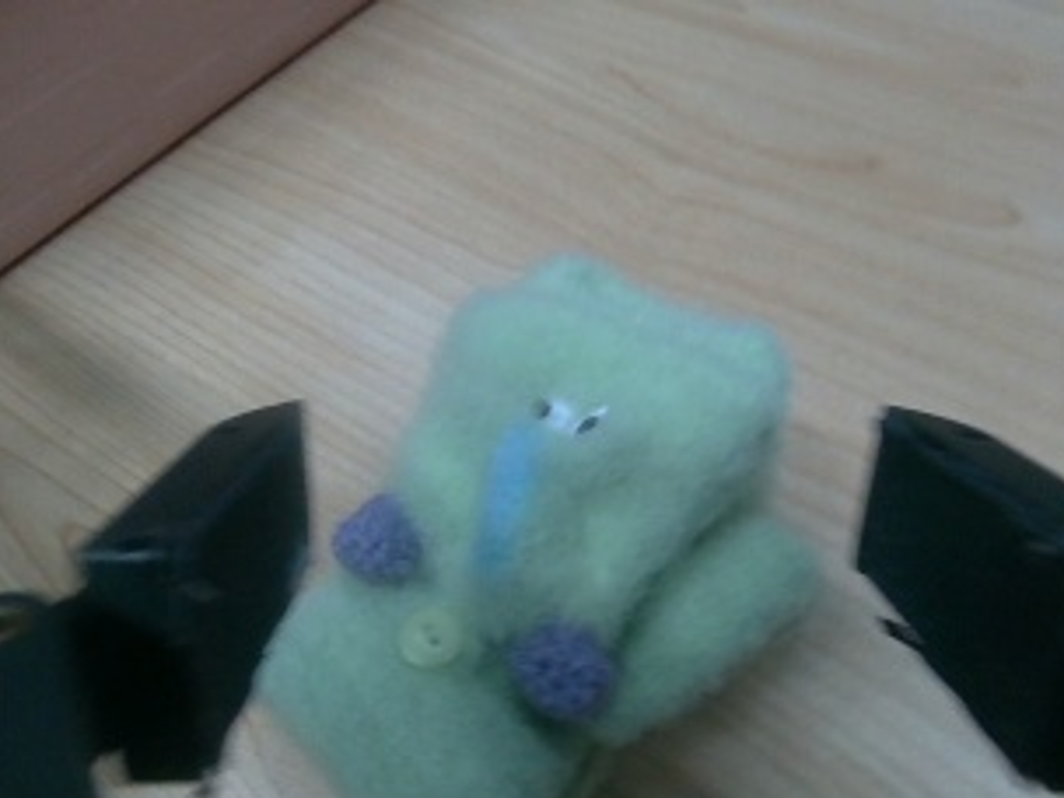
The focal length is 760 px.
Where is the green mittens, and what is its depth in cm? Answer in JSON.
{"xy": [589, 509], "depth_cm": 13.3}
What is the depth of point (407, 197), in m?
0.24
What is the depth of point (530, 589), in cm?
12.8
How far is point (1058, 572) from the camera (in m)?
0.06
